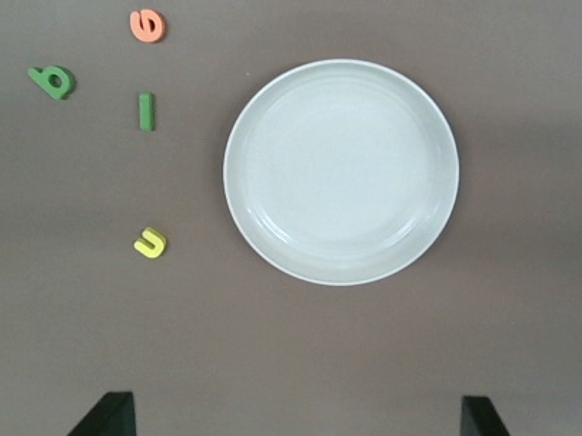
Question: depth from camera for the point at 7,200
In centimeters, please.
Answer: 52.5 cm

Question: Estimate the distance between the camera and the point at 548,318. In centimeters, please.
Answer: 52.0 cm

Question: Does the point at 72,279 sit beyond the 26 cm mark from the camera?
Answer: Yes

